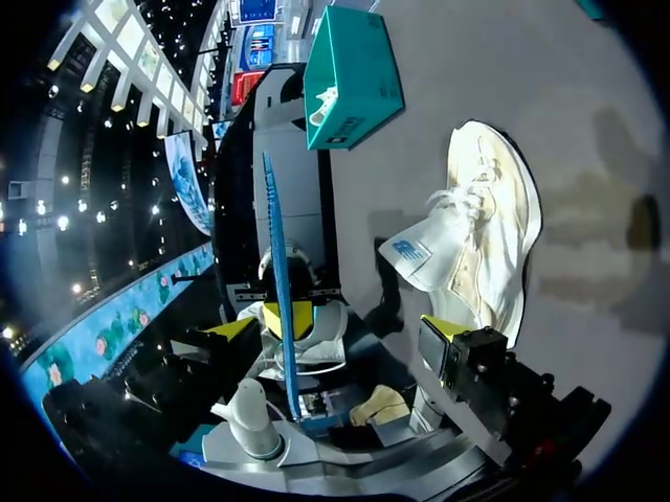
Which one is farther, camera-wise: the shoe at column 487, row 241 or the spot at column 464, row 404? The spot at column 464, row 404
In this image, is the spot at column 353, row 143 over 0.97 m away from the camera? No
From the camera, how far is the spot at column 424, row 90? About 0.30 m
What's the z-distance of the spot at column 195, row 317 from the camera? About 5.16 m
